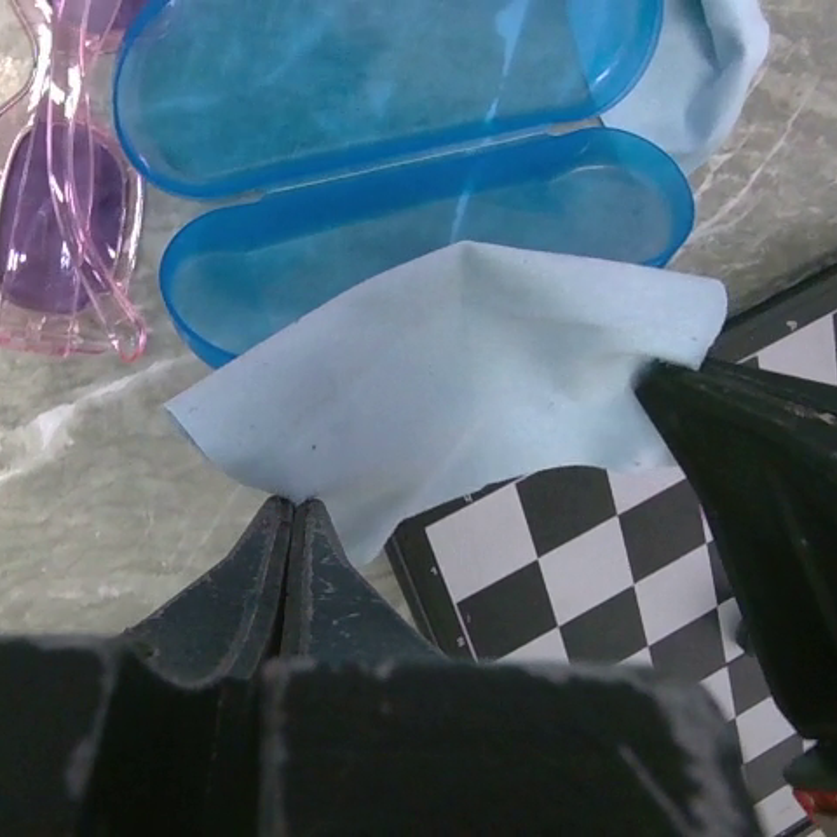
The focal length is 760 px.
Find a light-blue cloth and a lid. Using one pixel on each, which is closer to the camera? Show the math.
Light-blue cloth: at (677, 108), depth: about 24.9 cm
Lid: at (384, 79), depth: about 22.4 cm
Compare the depths: 22.4 < 24.9
Closer: lid
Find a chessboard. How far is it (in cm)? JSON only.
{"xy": [560, 567], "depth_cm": 28.5}
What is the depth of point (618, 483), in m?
0.279
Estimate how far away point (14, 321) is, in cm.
21.6
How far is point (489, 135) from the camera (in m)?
0.238
